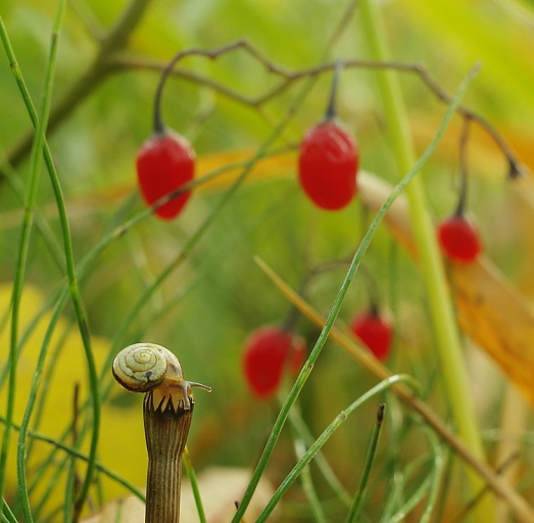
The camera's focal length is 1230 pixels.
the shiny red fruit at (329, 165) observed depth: 16.7 cm
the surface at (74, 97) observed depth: 21.8 cm
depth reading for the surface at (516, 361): 20.0 cm
